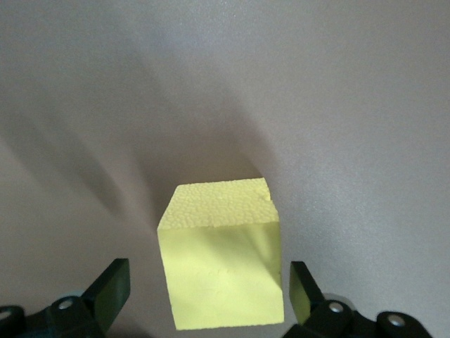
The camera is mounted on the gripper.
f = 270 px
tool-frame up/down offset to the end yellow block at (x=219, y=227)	3.9 centimeters up
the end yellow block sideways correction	0.7 centimeters to the right
